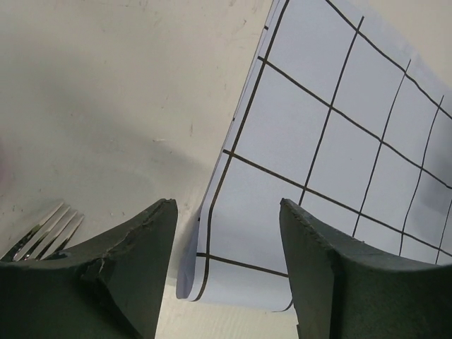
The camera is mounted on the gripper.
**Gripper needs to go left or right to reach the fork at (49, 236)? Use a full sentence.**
Measured against the claw, the fork at (49, 236) lies left.

